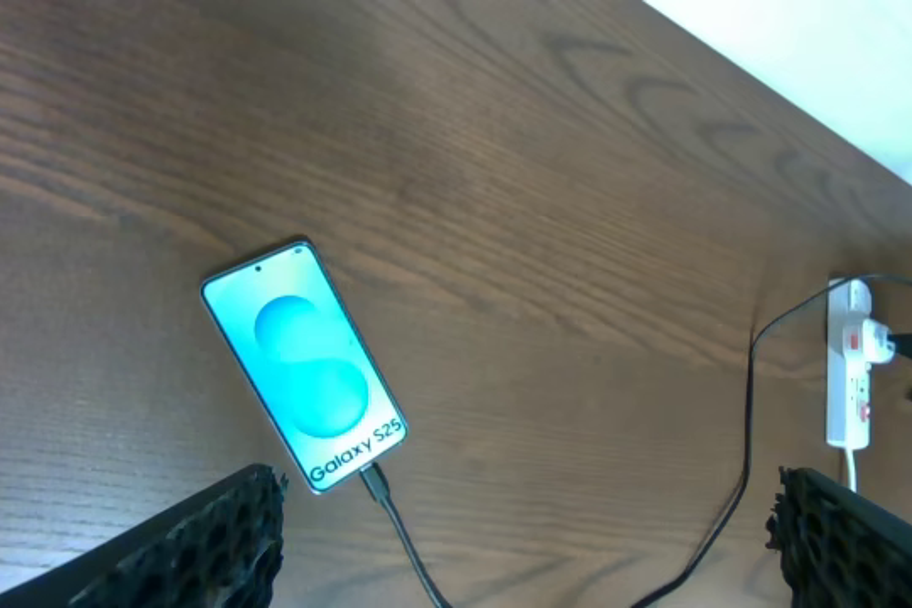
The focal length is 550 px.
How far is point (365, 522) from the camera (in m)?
0.357
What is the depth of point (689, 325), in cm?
54.4
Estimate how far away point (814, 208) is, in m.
0.692
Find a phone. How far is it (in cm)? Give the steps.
Location: (274, 303)
Opposite edges: (251, 259), (361, 466)
Size in pixels = √((361 - 251)² + (466 - 259)²) = 234 px
Physical size ≈ 14.5 cm
Depth = focal length · physical size / size in pixels = 550 · 14.5 / 234 = 34.1 cm
